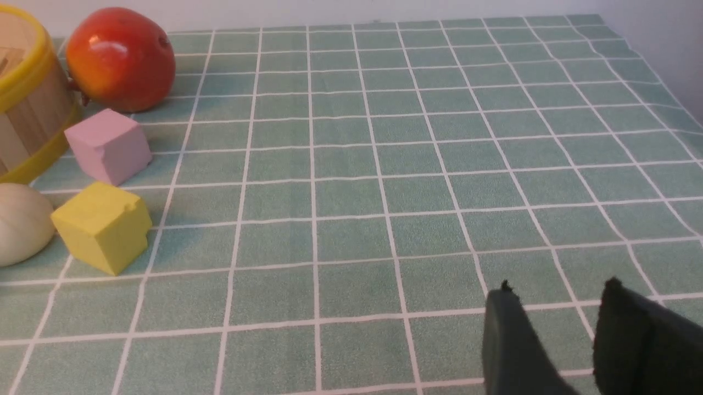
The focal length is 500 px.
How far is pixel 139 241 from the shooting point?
0.296 m

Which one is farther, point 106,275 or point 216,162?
point 216,162

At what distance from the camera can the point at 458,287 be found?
0.283 meters

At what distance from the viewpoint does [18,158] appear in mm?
336

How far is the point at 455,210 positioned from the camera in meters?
0.331

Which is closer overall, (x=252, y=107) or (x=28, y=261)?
(x=28, y=261)

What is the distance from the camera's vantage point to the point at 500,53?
0.502m

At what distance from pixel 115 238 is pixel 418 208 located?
18.3 centimetres

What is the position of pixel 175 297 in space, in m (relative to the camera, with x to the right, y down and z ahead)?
(-0.103, 0.050, 0.276)

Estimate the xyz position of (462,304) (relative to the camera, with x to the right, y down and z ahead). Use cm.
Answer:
(5.5, 5.4, 27.4)

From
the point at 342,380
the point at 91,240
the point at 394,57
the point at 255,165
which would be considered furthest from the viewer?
the point at 394,57

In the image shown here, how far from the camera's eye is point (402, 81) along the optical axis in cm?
45.9

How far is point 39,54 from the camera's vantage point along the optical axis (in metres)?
0.345

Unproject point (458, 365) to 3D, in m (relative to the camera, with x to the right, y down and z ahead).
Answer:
(0.048, 0.079, 0.247)

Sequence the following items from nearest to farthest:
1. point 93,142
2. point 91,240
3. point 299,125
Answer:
point 91,240, point 93,142, point 299,125

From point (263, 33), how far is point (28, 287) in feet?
1.137

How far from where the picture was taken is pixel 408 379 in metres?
0.241

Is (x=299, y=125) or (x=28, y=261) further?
(x=299, y=125)

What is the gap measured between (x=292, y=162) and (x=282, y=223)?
2.53 inches

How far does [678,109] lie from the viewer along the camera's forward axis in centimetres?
42.7

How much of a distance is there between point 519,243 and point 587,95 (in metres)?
0.207

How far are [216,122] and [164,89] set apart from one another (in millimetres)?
48

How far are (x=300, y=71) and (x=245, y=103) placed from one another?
0.071m
